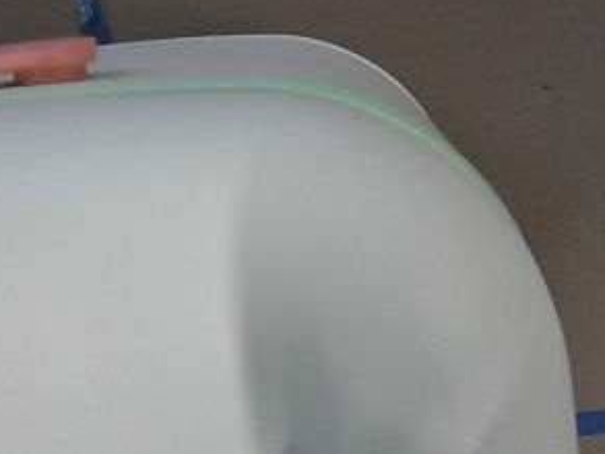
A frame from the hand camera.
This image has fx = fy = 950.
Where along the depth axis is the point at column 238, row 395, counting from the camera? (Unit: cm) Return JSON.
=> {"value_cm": 16.0}
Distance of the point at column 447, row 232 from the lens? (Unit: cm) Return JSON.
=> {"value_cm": 16.5}
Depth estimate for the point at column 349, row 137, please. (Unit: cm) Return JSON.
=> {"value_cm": 16.4}
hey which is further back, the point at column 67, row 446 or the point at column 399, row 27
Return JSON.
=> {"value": "point at column 399, row 27"}
